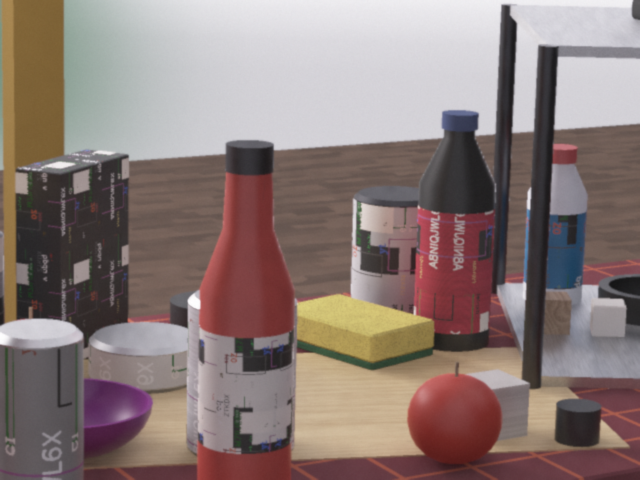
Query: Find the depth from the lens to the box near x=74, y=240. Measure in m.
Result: 1.52m
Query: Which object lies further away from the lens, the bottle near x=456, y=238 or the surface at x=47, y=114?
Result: the surface at x=47, y=114
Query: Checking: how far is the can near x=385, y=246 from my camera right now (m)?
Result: 1.66m
